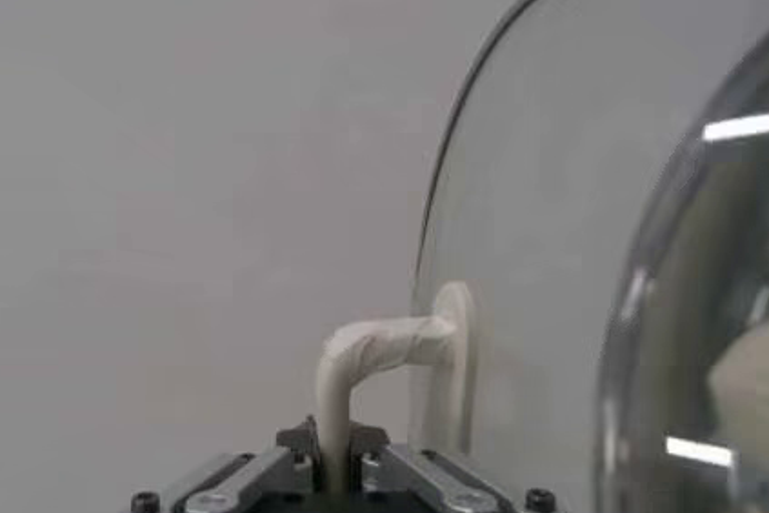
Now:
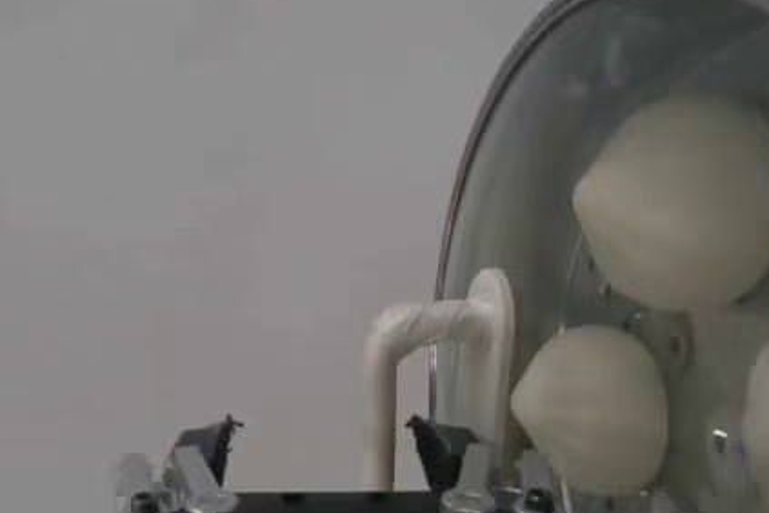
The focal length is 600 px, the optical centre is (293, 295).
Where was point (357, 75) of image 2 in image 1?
[533, 70]
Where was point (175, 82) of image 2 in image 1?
[355, 57]
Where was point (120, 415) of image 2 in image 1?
[255, 366]
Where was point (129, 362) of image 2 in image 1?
[271, 317]
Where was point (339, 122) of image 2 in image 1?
[508, 114]
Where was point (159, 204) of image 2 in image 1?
[322, 170]
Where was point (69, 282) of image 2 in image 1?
[228, 232]
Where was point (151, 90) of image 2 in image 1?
[332, 61]
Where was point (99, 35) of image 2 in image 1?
[291, 5]
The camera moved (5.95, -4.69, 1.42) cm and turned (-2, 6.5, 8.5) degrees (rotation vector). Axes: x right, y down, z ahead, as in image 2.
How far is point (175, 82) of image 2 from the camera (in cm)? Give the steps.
Match in image 1: (355, 57)
Lens distortion: small
Without the rotation = (355, 57) rotated by (2, -6.5, -8.5) degrees = (250, 31)
Parallax in x = 250 - 175 = 75 px
Pixels from centre = 250 - 293 = -43 px
Depth = (focal length · move right - pixels from centre · move ahead) / parallax = (600 · 5.95 - (-43) · 1.42) / 75 = (3570 - (-61.06)) / 75 = 3631.06 / 75 = 48.4 cm
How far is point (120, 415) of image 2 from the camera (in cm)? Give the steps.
Match in image 1: (255, 366)
Lens distortion: small
Without the rotation = (255, 366) rotated by (2, -6.5, -8.5) degrees = (196, 356)
Parallax in x = 196 - 120 = 76 px
Pixels from centre = 196 - 293 = -97 px
Depth = (focal length · move right - pixels from centre · move ahead) / parallax = (600 · 5.95 - (-97) · 1.42) / 76 = (3570 - (-137.74)) / 76 = 3707.74 / 76 = 48.8 cm
